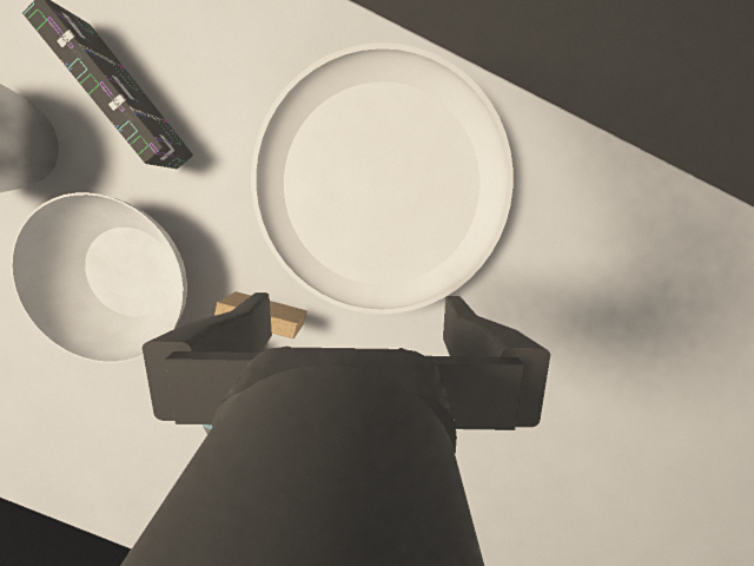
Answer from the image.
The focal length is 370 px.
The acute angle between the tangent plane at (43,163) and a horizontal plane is 75°.
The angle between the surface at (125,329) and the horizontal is 45°.
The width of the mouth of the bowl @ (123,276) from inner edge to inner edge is 17 centimeters.
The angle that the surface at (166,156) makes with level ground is 90°.
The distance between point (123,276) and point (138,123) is 17 centimeters.
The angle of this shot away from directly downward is 12°.
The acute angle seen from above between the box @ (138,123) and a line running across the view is 54°.
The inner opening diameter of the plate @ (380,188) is 25 centimeters.
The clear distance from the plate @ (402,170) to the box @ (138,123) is 7 centimeters.
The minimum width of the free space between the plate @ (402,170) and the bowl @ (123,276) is 8 centimeters.
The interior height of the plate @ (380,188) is 2 centimeters.
